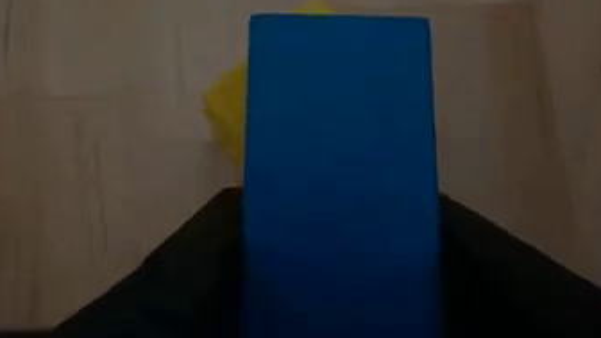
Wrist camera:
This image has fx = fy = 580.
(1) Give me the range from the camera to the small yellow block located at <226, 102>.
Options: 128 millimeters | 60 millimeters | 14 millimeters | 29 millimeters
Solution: 128 millimeters
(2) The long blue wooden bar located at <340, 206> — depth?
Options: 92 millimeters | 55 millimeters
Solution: 92 millimeters
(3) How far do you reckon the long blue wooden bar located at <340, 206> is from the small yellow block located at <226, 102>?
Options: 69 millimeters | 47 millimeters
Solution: 47 millimeters
